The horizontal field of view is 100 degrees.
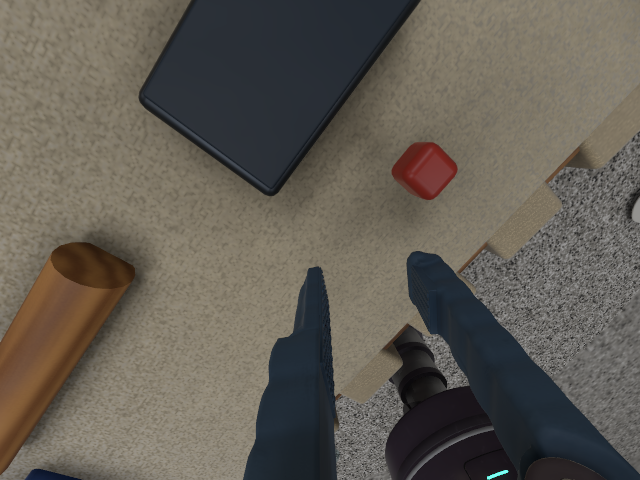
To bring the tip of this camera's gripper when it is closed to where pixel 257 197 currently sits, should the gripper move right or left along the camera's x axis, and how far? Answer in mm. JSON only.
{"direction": "left", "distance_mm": 64}

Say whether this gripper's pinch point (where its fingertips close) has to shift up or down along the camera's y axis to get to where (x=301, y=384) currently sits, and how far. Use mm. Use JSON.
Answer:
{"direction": "down", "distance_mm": 19}

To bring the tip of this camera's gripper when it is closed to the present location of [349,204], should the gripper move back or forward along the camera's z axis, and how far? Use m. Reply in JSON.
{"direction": "forward", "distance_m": 0.066}

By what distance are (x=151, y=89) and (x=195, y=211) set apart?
10.8 cm

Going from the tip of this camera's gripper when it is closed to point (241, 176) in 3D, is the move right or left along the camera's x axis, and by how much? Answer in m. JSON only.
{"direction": "left", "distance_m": 0.062}

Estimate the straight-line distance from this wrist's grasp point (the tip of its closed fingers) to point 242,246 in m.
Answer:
0.109

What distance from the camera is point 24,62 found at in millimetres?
196

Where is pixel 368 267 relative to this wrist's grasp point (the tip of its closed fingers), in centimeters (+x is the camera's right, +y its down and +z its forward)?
(4.9, -0.4, 9.4)

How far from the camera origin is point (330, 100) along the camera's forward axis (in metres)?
0.181

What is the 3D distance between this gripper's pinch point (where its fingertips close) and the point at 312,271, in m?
0.021

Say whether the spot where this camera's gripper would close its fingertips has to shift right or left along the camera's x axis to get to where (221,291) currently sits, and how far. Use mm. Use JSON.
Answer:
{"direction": "left", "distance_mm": 108}

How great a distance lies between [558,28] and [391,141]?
174mm

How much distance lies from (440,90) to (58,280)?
352 mm

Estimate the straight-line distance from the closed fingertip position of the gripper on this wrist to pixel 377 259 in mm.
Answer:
110

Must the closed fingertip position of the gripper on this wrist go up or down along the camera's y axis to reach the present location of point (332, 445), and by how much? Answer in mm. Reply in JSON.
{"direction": "down", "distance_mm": 47}

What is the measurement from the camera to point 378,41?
0.173m

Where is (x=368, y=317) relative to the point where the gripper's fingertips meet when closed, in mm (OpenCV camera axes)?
(53, 57, 117)

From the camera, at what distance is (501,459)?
0.389 meters

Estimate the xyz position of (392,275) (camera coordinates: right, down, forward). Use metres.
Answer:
(0.082, 0.040, 0.302)

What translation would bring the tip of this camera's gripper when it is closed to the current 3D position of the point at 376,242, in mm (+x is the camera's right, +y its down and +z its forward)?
(56, -32, 85)
